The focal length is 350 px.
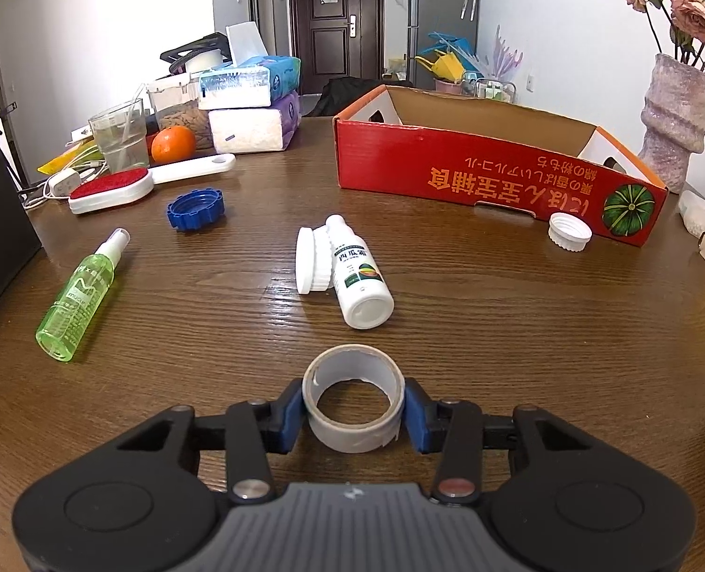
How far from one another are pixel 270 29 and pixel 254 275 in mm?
4174

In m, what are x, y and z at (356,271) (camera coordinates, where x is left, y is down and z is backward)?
(-0.002, -0.008, -0.198)

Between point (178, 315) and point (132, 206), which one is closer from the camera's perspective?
point (178, 315)

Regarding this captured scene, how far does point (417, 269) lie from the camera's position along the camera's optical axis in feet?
0.798

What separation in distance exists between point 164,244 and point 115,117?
26.1 cm

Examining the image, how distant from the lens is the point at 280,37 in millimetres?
3418

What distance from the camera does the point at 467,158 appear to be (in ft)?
0.917

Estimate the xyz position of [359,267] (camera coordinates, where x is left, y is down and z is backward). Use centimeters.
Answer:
(-0.4, -1.1, -20.0)

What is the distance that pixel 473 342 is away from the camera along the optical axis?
7.60 inches

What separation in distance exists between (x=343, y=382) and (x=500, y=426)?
0.096m

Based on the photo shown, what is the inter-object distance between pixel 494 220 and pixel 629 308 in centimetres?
14.4

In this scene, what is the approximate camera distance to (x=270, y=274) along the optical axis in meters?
0.243

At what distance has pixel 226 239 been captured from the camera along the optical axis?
0.278 m

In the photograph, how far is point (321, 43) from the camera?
148.39 inches

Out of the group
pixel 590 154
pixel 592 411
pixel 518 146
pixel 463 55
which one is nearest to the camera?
pixel 592 411

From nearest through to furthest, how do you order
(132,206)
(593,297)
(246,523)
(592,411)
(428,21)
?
1. (246,523)
2. (592,411)
3. (593,297)
4. (132,206)
5. (428,21)

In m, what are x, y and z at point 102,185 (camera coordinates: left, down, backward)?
(0.305, -0.126, -0.336)

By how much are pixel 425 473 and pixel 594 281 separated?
208mm

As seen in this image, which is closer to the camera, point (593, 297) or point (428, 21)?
point (593, 297)

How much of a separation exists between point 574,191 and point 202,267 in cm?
32.4

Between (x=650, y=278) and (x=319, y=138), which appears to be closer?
(x=650, y=278)

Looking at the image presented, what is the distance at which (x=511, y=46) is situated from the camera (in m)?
1.625

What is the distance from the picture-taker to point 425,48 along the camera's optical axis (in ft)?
7.704
